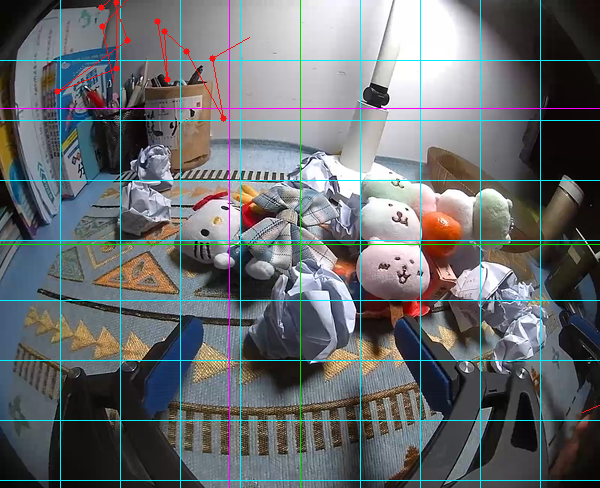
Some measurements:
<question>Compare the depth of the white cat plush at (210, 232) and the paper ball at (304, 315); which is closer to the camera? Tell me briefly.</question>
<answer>The closer one is the paper ball.</answer>
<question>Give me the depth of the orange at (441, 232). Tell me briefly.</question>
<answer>About 15.0 cm from the camera.</answer>
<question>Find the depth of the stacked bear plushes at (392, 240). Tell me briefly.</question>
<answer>14.9 cm or so.</answer>
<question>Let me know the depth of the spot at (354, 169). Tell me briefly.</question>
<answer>It's about 31.4 cm away.</answer>
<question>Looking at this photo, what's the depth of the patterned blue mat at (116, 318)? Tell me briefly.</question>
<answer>12.6 cm, roughly.</answer>
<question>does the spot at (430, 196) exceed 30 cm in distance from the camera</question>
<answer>no</answer>
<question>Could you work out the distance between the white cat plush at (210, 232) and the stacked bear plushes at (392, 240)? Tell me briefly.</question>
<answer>~12.8 cm</answer>
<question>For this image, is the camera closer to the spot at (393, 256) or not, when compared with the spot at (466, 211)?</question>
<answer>yes</answer>
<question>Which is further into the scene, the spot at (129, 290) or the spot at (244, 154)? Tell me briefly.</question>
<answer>I'd go with the spot at (244, 154).</answer>
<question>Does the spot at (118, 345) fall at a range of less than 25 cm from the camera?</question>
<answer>yes</answer>
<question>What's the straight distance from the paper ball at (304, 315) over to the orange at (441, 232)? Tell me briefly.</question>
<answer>Approximately 12.3 cm.</answer>
